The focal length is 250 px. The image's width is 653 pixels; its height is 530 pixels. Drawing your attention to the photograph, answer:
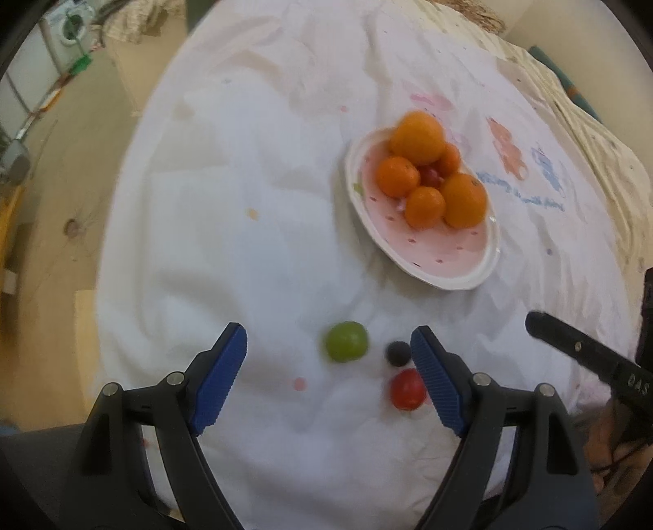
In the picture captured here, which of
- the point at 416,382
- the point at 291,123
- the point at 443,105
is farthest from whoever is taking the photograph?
the point at 443,105

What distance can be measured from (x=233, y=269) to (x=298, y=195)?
0.278 feet

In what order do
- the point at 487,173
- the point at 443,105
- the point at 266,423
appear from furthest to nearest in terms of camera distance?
the point at 443,105 > the point at 487,173 > the point at 266,423

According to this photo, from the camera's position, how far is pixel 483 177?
287mm

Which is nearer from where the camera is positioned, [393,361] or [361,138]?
[393,361]

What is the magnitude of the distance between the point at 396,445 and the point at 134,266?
0.873 feet

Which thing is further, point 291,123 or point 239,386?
point 291,123

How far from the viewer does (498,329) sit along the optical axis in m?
0.23

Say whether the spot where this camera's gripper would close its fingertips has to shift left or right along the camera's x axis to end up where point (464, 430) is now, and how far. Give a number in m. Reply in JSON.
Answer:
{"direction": "right", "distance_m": 0.040}

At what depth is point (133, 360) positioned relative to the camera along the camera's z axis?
13.7 cm

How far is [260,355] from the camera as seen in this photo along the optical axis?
0.506ft

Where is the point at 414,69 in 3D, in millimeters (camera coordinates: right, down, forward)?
(156, -349, 336)

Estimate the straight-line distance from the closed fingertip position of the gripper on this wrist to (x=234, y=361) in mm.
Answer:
53

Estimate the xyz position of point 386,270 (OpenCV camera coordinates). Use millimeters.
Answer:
(52, 8, 218)

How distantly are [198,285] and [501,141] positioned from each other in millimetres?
500

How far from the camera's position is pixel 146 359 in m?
0.14

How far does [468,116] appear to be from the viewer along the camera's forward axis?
1.068ft

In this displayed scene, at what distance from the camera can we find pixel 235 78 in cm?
21.6

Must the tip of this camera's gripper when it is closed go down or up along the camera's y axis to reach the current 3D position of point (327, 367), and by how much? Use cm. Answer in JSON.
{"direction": "down", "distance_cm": 4.4}

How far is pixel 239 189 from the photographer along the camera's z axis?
18.2cm

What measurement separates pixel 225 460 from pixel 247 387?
61 millimetres

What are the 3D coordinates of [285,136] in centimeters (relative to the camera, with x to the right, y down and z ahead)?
(-4.1, -12.1, 21.9)

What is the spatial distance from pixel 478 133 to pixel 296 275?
1.205 ft

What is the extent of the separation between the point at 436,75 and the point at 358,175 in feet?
1.14

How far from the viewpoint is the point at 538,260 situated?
274 millimetres

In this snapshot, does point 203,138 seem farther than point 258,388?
Yes

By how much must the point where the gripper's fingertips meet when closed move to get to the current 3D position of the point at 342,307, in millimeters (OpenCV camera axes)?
(12, 1, 64)
